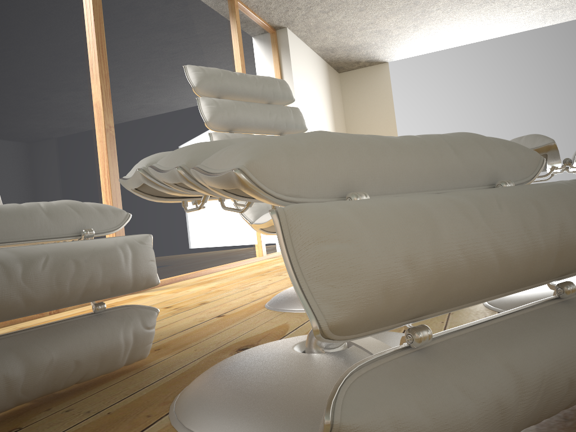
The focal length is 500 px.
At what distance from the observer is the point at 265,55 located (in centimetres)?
521

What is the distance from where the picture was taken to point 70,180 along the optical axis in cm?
253

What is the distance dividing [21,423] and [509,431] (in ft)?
2.54

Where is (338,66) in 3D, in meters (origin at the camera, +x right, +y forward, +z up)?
(0.72, 7.12, 1.92)

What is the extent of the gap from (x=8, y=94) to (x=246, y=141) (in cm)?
212

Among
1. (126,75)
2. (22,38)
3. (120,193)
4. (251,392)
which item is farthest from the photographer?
(126,75)

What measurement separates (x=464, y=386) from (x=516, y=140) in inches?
32.9

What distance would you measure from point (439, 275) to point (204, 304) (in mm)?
1688

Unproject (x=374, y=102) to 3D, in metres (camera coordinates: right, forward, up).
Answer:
(1.26, 7.26, 1.43)

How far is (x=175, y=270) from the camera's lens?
3.26 m

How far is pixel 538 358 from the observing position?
0.55 metres

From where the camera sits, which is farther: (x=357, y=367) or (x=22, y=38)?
(x=22, y=38)

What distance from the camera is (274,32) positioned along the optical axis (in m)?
5.51

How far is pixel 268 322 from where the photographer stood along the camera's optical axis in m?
1.49

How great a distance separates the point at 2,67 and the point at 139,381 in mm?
1840

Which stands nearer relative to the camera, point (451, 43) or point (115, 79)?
point (115, 79)

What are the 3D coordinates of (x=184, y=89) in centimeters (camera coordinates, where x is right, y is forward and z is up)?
(-76, 364, 81)

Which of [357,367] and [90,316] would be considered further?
[90,316]

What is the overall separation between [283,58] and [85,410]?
5035mm

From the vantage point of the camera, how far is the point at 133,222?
2931mm

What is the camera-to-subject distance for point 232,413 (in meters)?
0.70

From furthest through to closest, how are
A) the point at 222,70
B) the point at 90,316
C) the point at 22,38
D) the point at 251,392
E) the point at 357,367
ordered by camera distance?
the point at 22,38 > the point at 222,70 > the point at 90,316 > the point at 251,392 > the point at 357,367

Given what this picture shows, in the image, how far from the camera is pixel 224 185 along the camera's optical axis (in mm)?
547
